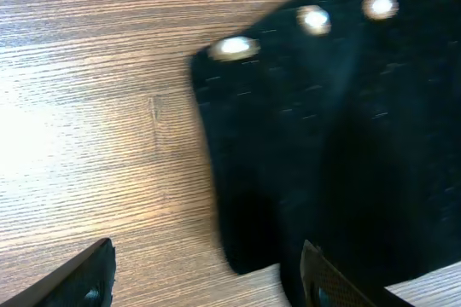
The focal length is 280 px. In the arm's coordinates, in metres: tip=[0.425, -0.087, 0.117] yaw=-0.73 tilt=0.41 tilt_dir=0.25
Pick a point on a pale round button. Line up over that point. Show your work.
Pale round button: pixel (313, 17)
Where the gripper would land: (171, 177)
Error right in the picture ≈ 0.118 m
Error up in the picture ≈ 0.132 m
Picture right, in the arm's axes = (cos(yaw), sin(yaw)) = (cos(-0.73), sin(-0.73)) = (0.745, -0.667)
Picture up, in the arm's axes = (-sin(yaw), cos(yaw)) = (0.667, 0.745)
Move = error right · picture right + error up · picture up = 0.118 · (0.745, -0.667) + 0.132 · (0.667, 0.745) = (0.176, 0.020) m
Goal = tip + move = (0.425, -0.087) + (0.176, 0.020) = (0.601, -0.067) m
Length of the move = √(0.176² + 0.020²) = 0.177 m
Lined up before moving (within 0.02 m)? 0.177 ≥ 0.02, so no
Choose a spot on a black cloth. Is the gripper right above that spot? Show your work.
Black cloth: pixel (341, 115)
Where the gripper would land: (171, 177)
Error right in the picture ≈ 0.152 m
Error up in the picture ≈ 0.051 m
Picture right, in the arm's axes = (cos(yaw), sin(yaw)) = (cos(-0.73), sin(-0.73)) = (0.745, -0.667)
Picture up, in the arm's axes = (-sin(yaw), cos(yaw)) = (0.667, 0.745)
Move = error right · picture right + error up · picture up = 0.152 · (0.745, -0.667) + 0.051 · (0.667, 0.745) = (0.147, -0.063) m
Goal = tip + move = (0.425, -0.087) + (0.147, -0.063) = (0.572, -0.150) m
Length of the move = √(0.147² + (-0.063)²) = 0.160 m
Lined up (within 0.02 m)? 0.160 ≥ 0.02, so no
